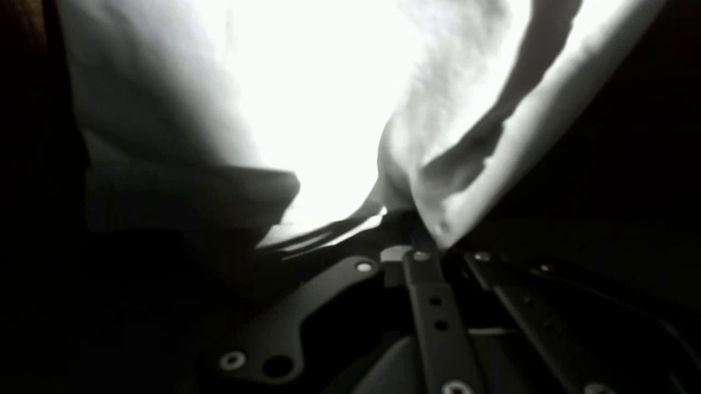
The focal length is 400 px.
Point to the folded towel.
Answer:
[329,98]

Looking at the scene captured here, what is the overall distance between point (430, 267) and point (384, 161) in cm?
5.3

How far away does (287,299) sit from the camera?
10.5cm

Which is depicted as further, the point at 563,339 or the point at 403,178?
the point at 403,178

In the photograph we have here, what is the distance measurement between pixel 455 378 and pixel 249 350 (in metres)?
0.043

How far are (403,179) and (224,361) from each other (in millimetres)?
96

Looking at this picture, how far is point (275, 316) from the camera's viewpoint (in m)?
0.098

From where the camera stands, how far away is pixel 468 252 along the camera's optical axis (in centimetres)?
13.0

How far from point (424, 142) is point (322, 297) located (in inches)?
2.91

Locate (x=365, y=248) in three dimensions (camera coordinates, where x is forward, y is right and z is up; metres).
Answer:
(0.170, 0.006, -0.021)

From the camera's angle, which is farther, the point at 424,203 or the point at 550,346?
the point at 424,203

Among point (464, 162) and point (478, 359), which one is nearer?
point (478, 359)

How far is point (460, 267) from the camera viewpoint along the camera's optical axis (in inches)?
5.10

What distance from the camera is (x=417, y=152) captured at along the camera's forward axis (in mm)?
151

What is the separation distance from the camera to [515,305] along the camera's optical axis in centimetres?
9.5

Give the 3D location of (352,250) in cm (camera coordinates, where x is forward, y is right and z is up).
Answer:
(17.0, 0.0, -2.2)

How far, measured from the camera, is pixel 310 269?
177mm

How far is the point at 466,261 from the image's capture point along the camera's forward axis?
0.416 ft
